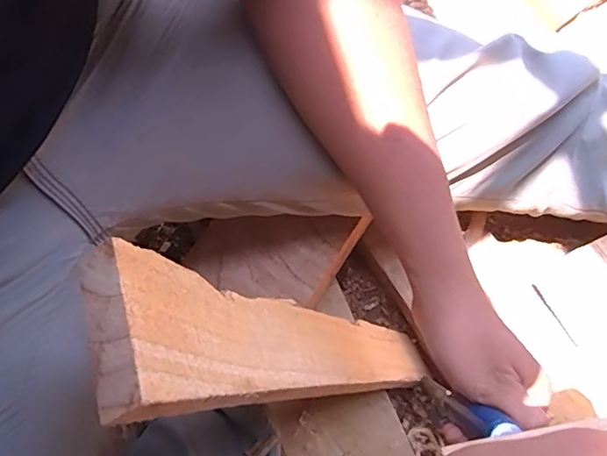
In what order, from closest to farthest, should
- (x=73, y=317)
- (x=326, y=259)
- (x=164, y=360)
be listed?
1. (x=164, y=360)
2. (x=73, y=317)
3. (x=326, y=259)

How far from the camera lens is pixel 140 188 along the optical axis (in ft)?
1.119

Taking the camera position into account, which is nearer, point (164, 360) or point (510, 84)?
point (164, 360)

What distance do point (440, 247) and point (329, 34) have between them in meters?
0.150

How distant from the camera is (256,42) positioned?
1.142 ft

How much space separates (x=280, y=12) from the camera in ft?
1.056

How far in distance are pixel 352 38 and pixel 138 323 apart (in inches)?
7.99

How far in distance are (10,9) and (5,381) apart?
7.01 inches

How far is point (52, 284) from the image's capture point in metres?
0.305

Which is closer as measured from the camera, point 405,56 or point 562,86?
point 405,56

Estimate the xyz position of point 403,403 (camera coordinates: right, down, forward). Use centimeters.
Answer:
(9.9, 17.4, 52.8)

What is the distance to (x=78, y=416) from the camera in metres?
0.300

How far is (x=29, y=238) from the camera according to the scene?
0.299m

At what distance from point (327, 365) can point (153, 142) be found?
0.603ft

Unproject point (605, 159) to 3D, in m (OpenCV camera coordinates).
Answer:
(0.274, -0.063, 0.484)

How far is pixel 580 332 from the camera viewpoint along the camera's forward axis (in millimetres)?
516

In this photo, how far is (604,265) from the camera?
514 millimetres

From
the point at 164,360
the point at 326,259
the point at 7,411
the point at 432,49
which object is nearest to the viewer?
the point at 164,360

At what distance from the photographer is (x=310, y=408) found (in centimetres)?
50.1

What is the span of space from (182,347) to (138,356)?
0.028 metres

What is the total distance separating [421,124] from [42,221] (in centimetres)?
23.5

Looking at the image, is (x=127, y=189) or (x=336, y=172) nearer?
(x=127, y=189)

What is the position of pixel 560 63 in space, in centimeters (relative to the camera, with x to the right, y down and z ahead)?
(20.8, -13.3, 43.1)
